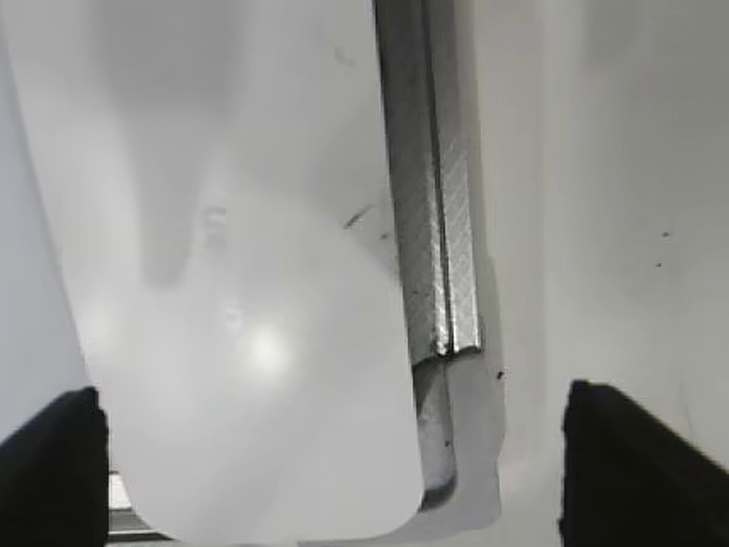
Question: Tell me the distance from the viewpoint to point [255, 535]. I need it in mm.
Answer: Around 173 mm.

Question: Point [585, 36] is how far from the camera? I need it in mm.
Answer: Around 166 mm.

Question: Please tell me the depth of point [223, 437] as seen from the camera. I need it in mm.
Answer: Around 158 mm.

Question: Depth estimate for point [26, 204], please. I need it in mm.
Answer: Around 177 mm.

